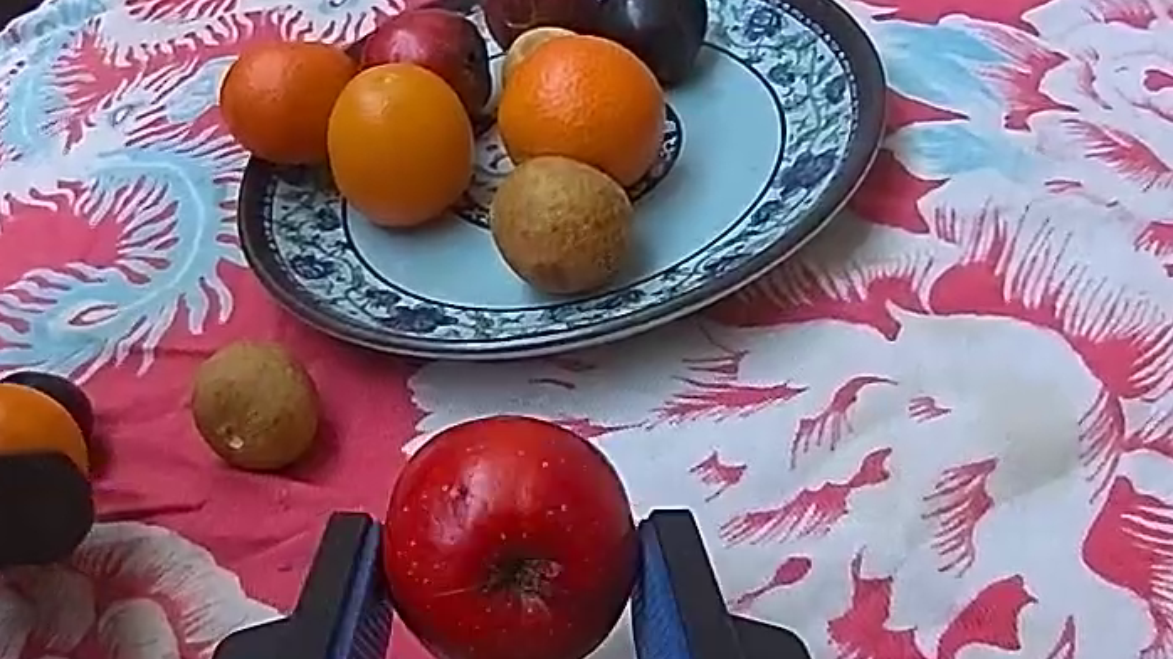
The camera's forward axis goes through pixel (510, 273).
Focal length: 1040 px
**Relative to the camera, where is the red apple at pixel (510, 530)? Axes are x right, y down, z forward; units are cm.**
-0.1, 2.6, 10.6

